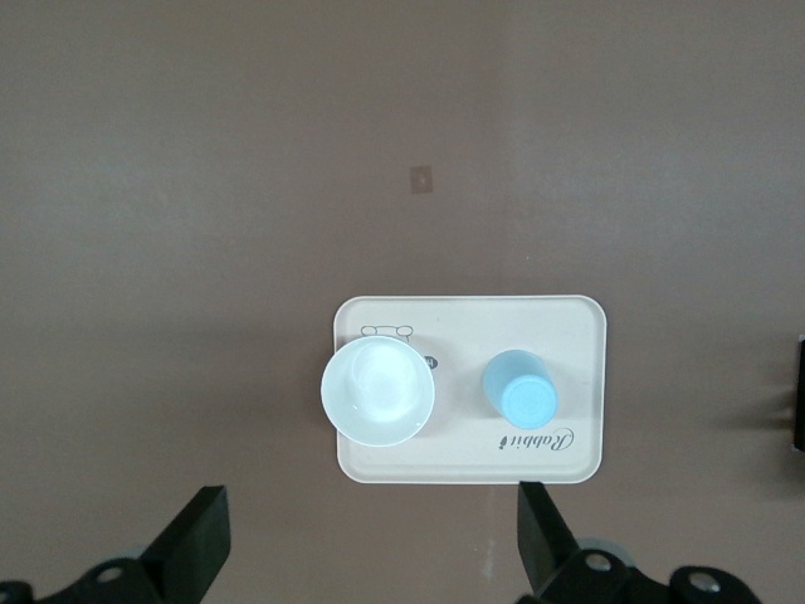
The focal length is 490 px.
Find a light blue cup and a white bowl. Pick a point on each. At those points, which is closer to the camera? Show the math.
Light blue cup: pixel (522, 386), depth ≈ 47.5 cm
White bowl: pixel (377, 393), depth ≈ 55.2 cm
Compare the depths: 47.5 < 55.2
Closer to the camera: light blue cup
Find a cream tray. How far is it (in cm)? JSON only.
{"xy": [466, 321], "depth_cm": 55.6}
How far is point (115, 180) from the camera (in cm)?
55.4
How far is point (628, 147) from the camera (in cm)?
53.1
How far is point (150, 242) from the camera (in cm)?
56.0
